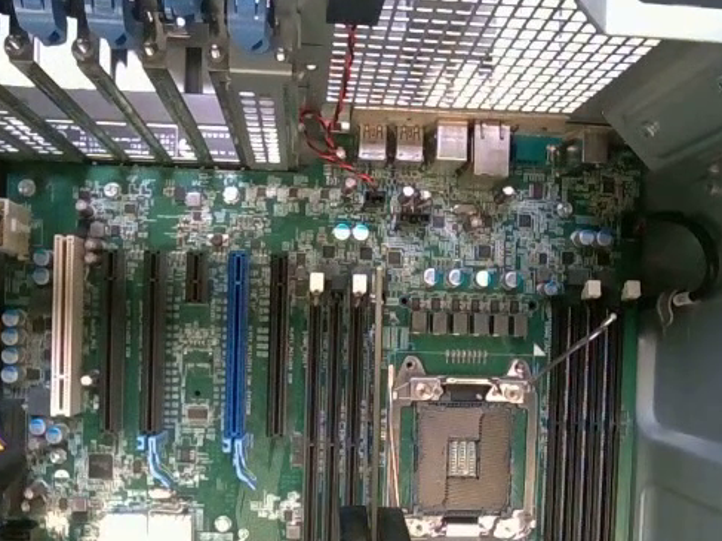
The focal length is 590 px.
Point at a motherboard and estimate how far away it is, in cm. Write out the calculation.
Location: (246, 353)
Endpoints: (24, 406), (632, 370)
Apparent size = √((632 − 24)² + (406 − 370)²) = 609 px
True size ≈ 30.8 cm
Depth = focal length × true size / apparent size = 590 × 30.8 / 609 = 29.8 cm
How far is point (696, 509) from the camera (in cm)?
25.8
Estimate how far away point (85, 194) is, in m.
0.288
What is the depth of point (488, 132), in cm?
26.6
